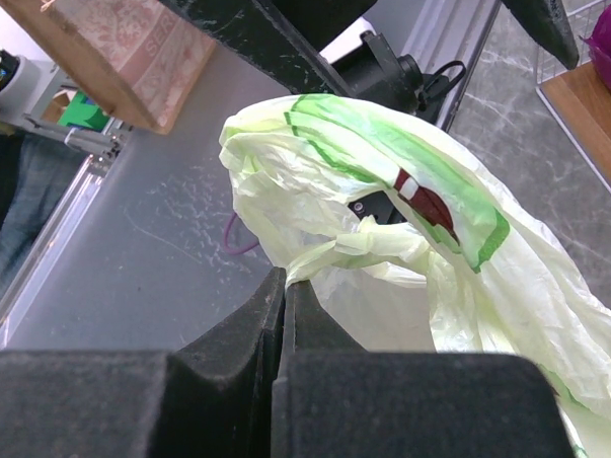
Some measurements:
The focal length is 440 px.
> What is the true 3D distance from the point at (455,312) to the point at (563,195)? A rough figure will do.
I'd say 348 millimetres.
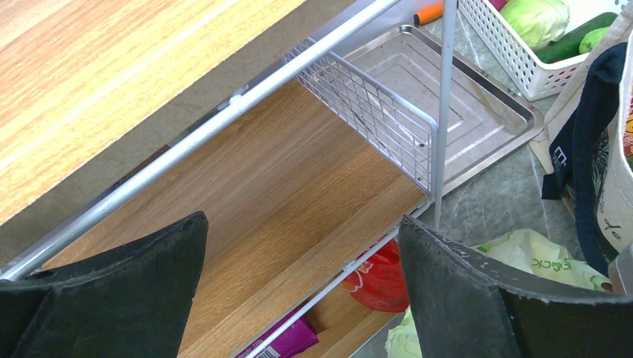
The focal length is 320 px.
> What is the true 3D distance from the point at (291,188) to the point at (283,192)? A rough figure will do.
I'd say 7 millimetres.
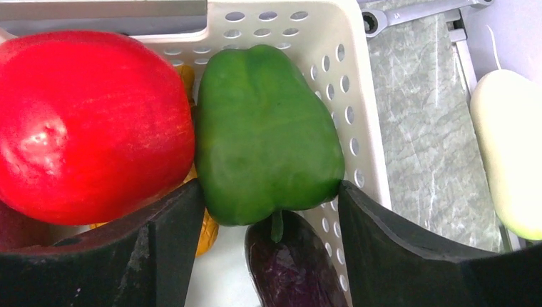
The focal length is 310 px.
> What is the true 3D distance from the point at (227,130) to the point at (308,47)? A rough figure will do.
I'd say 63 millimetres.
